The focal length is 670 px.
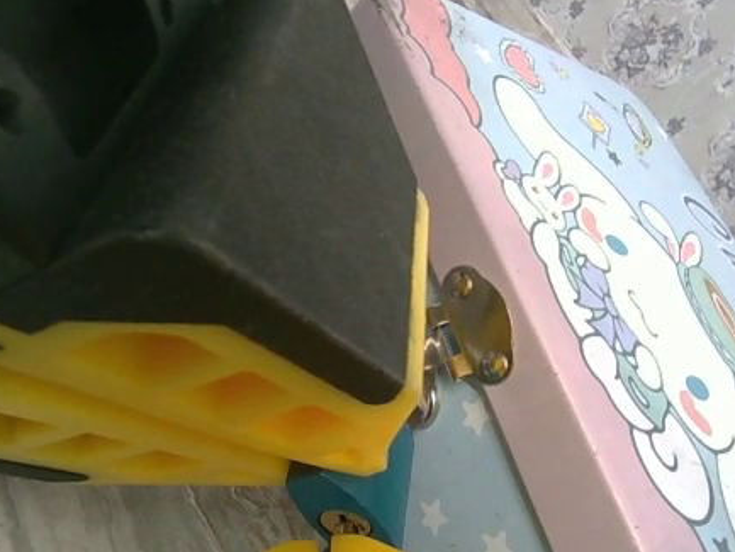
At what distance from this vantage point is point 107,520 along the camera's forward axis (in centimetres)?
12.3

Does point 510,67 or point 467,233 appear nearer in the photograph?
point 467,233

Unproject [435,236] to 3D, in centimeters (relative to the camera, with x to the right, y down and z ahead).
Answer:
(1.3, -0.7, 12.7)

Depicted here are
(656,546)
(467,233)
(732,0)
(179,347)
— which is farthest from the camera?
(732,0)

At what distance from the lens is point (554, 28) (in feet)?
1.766

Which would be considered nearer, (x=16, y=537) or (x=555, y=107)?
(x=16, y=537)

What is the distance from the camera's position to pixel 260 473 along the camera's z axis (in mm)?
90

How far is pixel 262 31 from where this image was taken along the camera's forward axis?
6.2 cm

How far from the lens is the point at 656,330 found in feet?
0.456

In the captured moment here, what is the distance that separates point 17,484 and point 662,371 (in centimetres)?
12.5

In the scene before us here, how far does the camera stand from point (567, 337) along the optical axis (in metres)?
0.116

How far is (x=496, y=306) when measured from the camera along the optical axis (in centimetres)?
11.6

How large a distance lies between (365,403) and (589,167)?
118 millimetres

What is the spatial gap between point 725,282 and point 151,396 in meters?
0.165

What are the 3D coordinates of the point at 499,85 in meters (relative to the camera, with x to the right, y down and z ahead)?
(0.030, -0.044, 0.160)

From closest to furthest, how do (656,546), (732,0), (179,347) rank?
(179,347), (656,546), (732,0)

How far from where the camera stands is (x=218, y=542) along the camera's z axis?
13.5 centimetres

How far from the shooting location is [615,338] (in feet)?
0.414

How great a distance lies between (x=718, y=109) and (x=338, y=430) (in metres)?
0.513

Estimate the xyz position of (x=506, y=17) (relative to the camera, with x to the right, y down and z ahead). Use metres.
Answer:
(0.092, -0.171, 0.460)

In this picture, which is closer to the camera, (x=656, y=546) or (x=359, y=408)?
(x=359, y=408)

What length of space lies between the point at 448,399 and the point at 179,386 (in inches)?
2.76

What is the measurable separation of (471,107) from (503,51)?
0.040 meters
